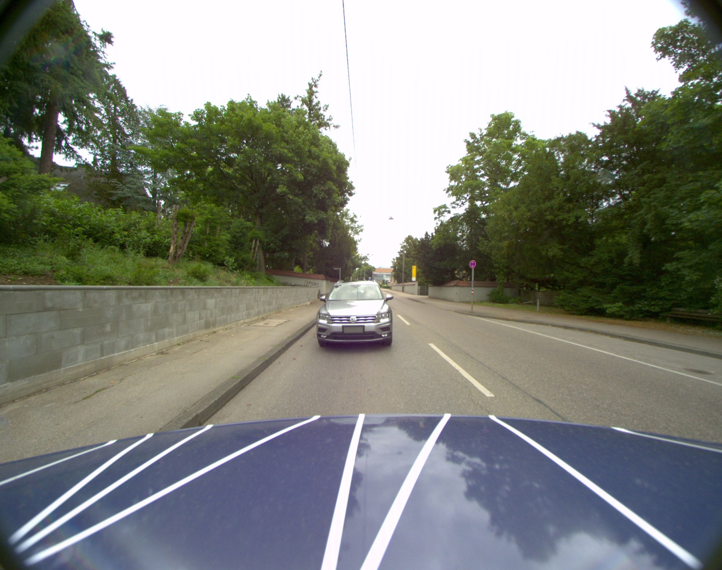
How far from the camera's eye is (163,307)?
4936mm

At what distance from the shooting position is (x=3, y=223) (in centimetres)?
406

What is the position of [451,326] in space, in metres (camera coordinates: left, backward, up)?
(-3.51, -9.92, -1.49)

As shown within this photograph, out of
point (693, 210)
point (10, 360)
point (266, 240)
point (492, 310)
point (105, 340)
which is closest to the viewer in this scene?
point (10, 360)

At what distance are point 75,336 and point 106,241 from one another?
18.9ft

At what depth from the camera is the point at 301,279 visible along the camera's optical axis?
2401cm

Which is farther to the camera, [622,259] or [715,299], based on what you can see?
[622,259]

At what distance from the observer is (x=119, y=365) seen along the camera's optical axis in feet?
13.3

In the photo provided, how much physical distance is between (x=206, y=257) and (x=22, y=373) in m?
8.62

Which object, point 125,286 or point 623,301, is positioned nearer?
point 125,286

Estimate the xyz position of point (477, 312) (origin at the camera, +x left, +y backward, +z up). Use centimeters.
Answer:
(-695, -1527, -150)

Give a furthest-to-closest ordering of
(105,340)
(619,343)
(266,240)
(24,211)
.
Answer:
(266,240)
(619,343)
(24,211)
(105,340)

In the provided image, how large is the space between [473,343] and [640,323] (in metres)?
9.97

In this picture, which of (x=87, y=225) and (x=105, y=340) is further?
(x=87, y=225)

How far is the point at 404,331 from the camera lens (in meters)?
8.61

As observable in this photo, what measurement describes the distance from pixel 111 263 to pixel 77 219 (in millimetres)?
1267

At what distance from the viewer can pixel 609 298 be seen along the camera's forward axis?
1264cm

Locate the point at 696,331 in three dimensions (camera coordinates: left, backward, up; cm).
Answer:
(-1234, -936, -162)

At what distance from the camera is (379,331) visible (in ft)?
18.2

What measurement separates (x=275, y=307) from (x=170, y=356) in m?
6.26

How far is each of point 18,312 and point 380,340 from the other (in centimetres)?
519

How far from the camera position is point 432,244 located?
24.6 m

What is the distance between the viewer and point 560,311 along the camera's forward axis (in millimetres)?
17163
